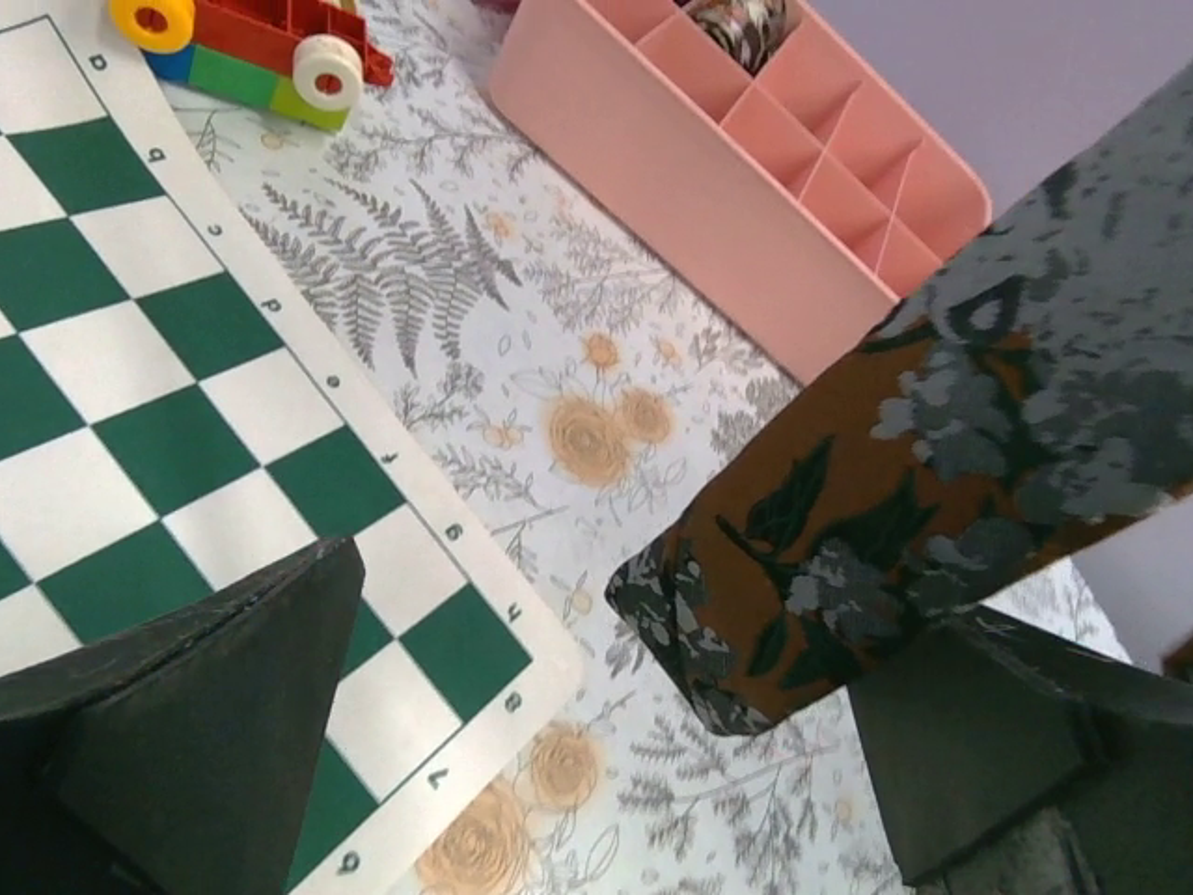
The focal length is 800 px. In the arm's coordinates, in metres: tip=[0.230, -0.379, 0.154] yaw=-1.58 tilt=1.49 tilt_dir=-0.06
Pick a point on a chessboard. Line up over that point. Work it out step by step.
Chessboard: at (101, 424)
Where the gripper would land: (584, 556)
Error right in the image ≈ -0.092 m
Error up in the image ≈ 0.081 m
Image right, in the arm's axes = (cos(yaw), sin(yaw)) = (cos(-1.58), sin(-1.58)) = (-0.009, -1.000)
Image up, in the arm's axes = (-sin(yaw), cos(yaw)) = (1.000, -0.009)
Move = error right * image right + error up * image up = -0.092 * (-0.009, -1.000) + 0.081 * (1.000, -0.009) = (0.082, 0.091) m
Target = tip + move = (0.230, -0.379) + (0.082, 0.091) = (0.312, -0.288) m
Length of the move = sqrt(0.082^2 + 0.091^2) = 0.122 m
Lined up before moving (within 0.02 m)? 0.122 >= 0.02, so no
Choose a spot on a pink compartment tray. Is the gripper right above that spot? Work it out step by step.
Pink compartment tray: at (733, 185)
Where the gripper would land: (584, 556)
Error right in the image ≈ 0.126 m
Error up in the image ≈ 0.271 m
Image right, in the arm's axes = (cos(yaw), sin(yaw)) = (cos(-1.58), sin(-1.58)) = (-0.009, -1.000)
Image up, in the arm's axes = (-sin(yaw), cos(yaw)) = (1.000, -0.009)
Move = error right * image right + error up * image up = 0.126 * (-0.009, -1.000) + 0.271 * (1.000, -0.009) = (0.270, -0.128) m
Target = tip + move = (0.230, -0.379) + (0.270, -0.128) = (0.500, -0.507) m
Length of the move = sqrt(0.270^2 + (-0.128)^2) = 0.299 m
Lined up (within 0.02 m)? 0.299 >= 0.02, so no
